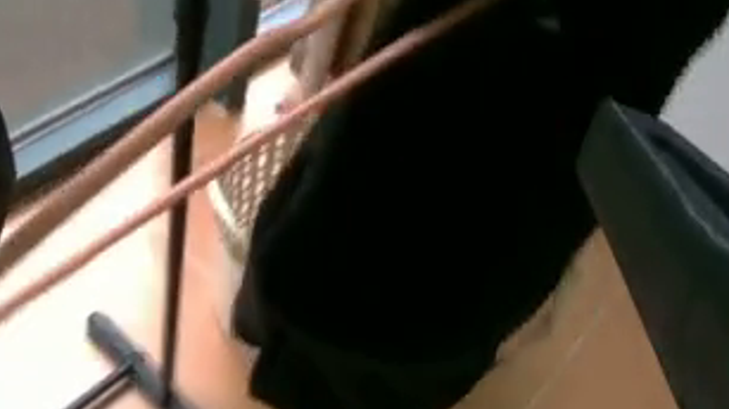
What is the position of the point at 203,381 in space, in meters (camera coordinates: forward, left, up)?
(1.293, 0.275, -0.296)

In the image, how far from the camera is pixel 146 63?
1.735m

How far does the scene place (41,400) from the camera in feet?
3.902

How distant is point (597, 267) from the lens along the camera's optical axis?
5.551ft

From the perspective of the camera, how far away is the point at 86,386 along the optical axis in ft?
4.009

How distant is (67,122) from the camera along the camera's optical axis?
155.4 cm

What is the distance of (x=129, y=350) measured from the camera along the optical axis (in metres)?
1.248

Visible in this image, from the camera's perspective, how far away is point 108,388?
4.023 ft

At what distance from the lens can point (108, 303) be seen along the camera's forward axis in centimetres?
133.6

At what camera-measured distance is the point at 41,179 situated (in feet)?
4.834
